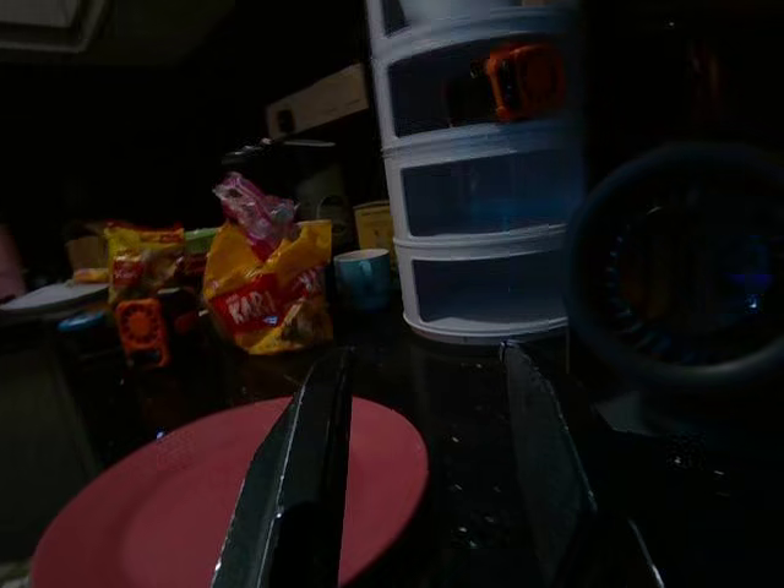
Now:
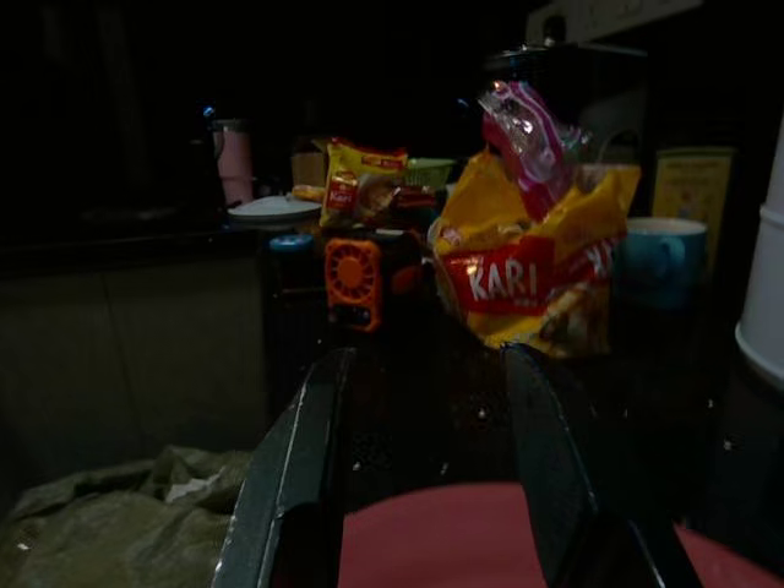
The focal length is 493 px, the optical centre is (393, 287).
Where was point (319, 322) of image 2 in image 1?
[120, 371]
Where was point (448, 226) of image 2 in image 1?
[212, 278]
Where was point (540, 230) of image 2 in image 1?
[266, 269]
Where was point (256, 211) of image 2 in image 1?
[35, 302]
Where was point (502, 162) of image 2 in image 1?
[240, 228]
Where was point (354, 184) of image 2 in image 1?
[137, 260]
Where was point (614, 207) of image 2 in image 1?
[313, 247]
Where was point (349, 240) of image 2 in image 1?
[134, 300]
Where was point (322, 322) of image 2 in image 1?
[123, 370]
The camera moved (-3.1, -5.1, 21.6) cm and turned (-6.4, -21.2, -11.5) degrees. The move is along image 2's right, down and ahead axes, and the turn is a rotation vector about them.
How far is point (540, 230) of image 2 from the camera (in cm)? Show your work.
In image 1: (266, 269)
Lens distortion: small
With the camera's turn undone = (266, 269) rotated by (6.4, 21.2, 11.5) degrees = (462, 208)
Disparity in x = 462 - 540 = -78 px
Pixels from centre = 462 - 393 = 69 px
Depth = (focal length * move right - pixels from centre * move ahead) / disparity = (493 * (-3.1) - 69 * 21.6) / (-78) = (-1528.3 - 1490.4) / (-78) = -3018.7 / (-78) = 38.7 cm
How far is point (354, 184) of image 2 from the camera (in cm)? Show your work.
In image 1: (137, 260)
Lens distortion: small
With the camera's turn undone = (137, 260) rotated by (6.4, 21.2, 11.5) degrees = (350, 181)
Disparity in x = 350 - 354 = -4 px, too small to triangulate
Depth: about 90.9 cm
